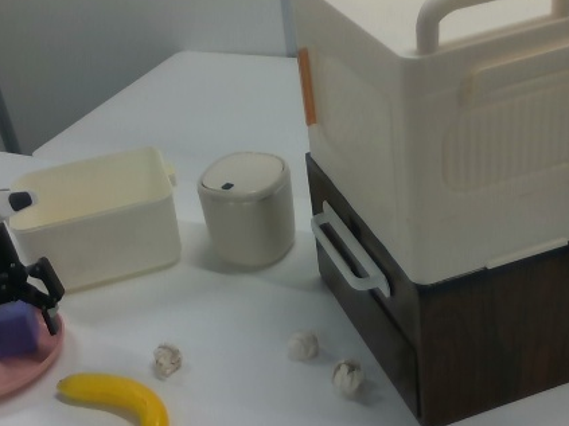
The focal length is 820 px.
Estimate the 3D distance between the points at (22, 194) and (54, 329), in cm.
18.9
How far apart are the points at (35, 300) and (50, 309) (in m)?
0.02
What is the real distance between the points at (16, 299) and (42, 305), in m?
0.04
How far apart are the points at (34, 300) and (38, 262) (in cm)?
5.2
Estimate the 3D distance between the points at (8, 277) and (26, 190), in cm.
11.8
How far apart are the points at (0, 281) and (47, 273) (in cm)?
6.1
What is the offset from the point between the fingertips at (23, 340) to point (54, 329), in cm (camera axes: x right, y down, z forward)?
4.5, -1.6, -1.1
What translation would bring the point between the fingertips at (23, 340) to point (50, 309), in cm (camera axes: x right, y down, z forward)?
4.3, -4.4, -2.0
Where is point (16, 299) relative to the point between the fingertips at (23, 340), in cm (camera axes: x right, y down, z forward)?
0.1, -6.0, -3.1
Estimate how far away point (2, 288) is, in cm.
107.5
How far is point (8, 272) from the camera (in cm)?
107.7
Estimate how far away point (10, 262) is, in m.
1.07
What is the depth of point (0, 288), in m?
1.07
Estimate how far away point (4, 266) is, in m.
1.06
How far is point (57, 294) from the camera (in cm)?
108.9
